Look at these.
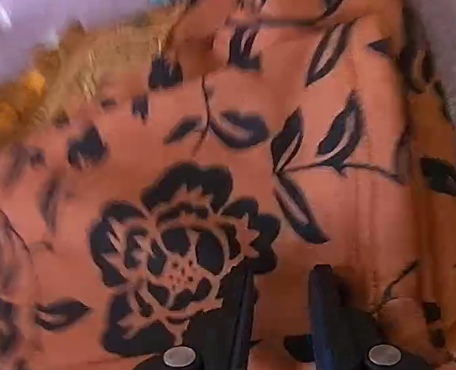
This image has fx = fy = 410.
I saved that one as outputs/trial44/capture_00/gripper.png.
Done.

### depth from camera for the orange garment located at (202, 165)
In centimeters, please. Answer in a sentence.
The estimated depth of the orange garment located at (202, 165) from the camera is 14.8 cm.

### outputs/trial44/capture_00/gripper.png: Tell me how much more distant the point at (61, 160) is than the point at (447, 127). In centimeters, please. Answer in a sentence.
The point at (61, 160) is farther from the camera than the point at (447, 127) by 6.2 cm.

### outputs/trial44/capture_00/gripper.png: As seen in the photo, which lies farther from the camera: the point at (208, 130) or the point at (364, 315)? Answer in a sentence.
Between the point at (208, 130) and the point at (364, 315), the one lying at greater depth is the point at (208, 130).

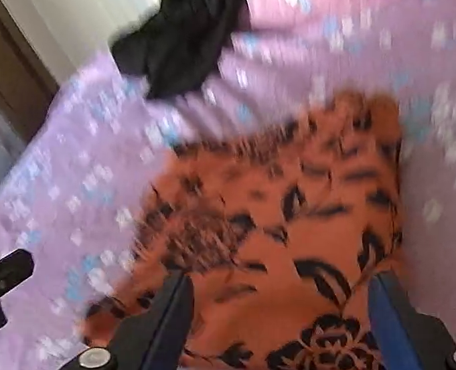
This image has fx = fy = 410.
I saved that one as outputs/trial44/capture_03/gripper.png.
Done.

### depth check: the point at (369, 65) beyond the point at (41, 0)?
no

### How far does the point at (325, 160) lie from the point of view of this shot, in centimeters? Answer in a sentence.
The point at (325, 160) appears at a camera distance of 33.8 cm.

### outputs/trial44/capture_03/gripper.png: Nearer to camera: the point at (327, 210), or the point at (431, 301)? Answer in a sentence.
Comparing the point at (327, 210) with the point at (431, 301), the nearer to the camera is the point at (431, 301).

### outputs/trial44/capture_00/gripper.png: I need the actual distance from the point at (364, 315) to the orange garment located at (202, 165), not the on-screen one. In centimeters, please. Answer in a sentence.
The point at (364, 315) and the orange garment located at (202, 165) are 8.1 cm apart.

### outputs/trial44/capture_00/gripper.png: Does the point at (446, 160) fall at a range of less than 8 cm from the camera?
no

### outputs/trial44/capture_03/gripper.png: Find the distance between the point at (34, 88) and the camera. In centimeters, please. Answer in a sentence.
The point at (34, 88) is at a depth of 124.8 cm.

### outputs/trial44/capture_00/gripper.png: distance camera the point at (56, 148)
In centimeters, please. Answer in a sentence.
The point at (56, 148) lies at roughly 18.7 cm from the camera.

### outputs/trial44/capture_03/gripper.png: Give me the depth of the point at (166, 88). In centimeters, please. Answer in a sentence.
The point at (166, 88) sits 67.9 cm from the camera.

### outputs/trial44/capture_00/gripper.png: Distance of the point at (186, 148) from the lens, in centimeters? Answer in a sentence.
From where the picture was taken, the point at (186, 148) is about 15.4 cm away.

